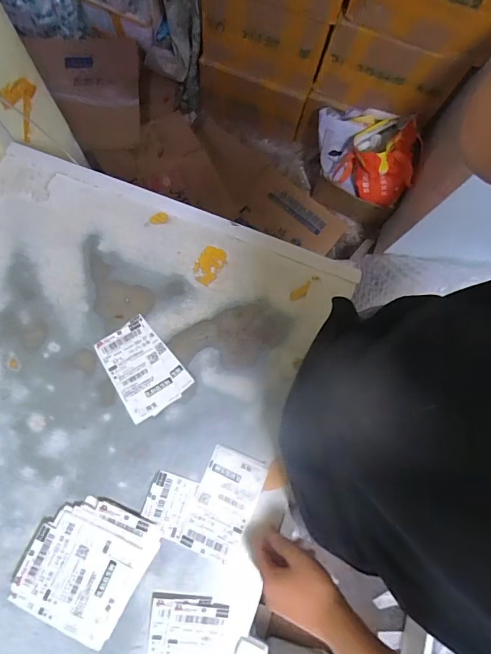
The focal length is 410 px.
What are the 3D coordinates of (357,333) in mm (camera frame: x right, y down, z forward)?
(128, 5, 481)

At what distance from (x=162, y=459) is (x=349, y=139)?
3.686 feet

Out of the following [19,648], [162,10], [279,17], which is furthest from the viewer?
[162,10]

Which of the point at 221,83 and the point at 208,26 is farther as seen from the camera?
the point at 221,83

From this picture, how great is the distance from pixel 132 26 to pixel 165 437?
56.23 inches

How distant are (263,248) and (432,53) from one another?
0.81 metres

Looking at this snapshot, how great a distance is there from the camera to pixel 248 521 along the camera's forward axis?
572 millimetres

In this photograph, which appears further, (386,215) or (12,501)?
(386,215)

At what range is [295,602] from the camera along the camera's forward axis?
473 millimetres

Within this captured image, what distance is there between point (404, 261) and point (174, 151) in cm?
85.3

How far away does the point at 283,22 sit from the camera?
103.0cm

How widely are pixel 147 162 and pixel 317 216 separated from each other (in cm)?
63.3

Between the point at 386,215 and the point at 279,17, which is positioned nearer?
the point at 279,17

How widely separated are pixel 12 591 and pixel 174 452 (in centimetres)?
25.0

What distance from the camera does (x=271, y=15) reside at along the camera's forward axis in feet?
3.50

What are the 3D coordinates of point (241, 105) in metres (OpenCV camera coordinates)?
(-0.014, -0.777, 1.367)

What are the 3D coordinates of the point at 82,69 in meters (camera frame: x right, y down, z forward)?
(-0.580, -0.918, 1.353)

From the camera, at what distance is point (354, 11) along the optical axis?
0.97 metres

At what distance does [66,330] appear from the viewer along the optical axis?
59.3 centimetres

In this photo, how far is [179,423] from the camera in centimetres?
58.7

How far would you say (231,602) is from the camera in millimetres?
554

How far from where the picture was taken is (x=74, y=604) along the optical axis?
1.720 ft

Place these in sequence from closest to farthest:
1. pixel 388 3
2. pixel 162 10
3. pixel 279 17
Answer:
pixel 388 3 < pixel 279 17 < pixel 162 10
